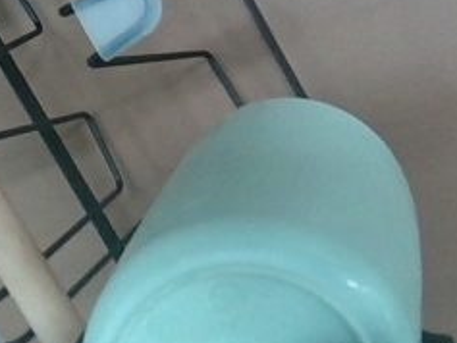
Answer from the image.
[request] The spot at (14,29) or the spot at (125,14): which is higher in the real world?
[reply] spot at (125,14)
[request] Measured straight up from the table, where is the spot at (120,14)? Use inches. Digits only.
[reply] 5.8
